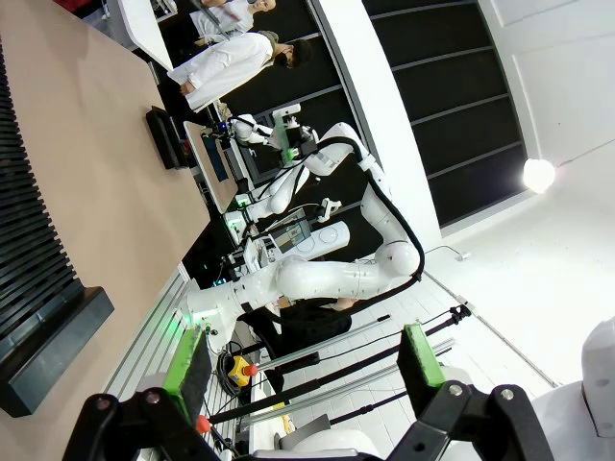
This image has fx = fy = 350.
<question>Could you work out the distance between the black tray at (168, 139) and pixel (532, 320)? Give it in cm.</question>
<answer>It's about 362.7cm.</answer>
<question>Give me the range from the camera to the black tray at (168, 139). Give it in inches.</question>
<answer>Around 33.4in.</answer>
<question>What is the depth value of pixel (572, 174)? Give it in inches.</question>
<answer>It's 178.6in away.</answer>
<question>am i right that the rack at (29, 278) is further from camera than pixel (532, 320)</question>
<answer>no</answer>
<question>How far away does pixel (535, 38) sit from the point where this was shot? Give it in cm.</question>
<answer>About 383.9cm.</answer>
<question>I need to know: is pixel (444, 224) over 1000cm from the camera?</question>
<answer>no</answer>
